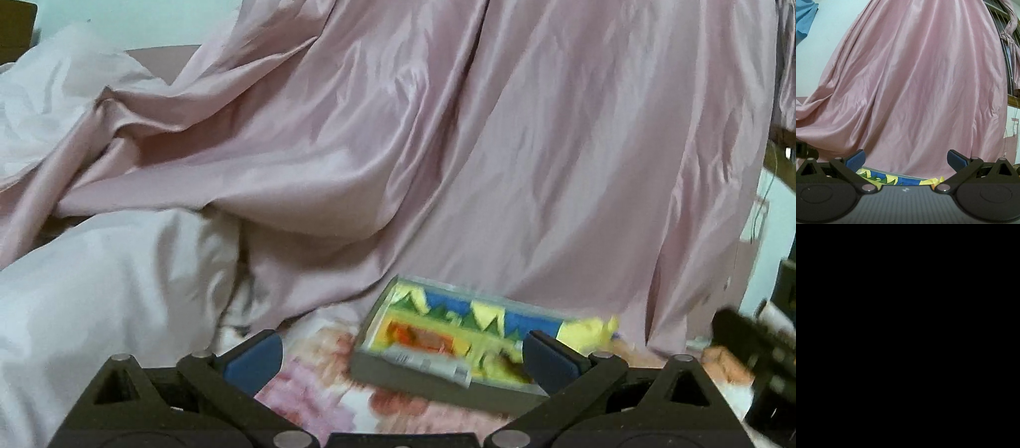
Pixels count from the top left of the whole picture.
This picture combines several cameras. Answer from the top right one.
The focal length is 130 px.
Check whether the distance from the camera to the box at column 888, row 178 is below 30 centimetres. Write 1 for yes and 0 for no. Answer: 0
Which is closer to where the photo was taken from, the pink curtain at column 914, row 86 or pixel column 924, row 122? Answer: Pixel column 924, row 122
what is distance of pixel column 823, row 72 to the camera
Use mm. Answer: 527 millimetres
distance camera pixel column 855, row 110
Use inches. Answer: 20.3 inches
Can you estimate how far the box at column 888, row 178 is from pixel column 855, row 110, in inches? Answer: 12.7 inches
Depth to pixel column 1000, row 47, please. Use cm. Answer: 61.6 centimetres
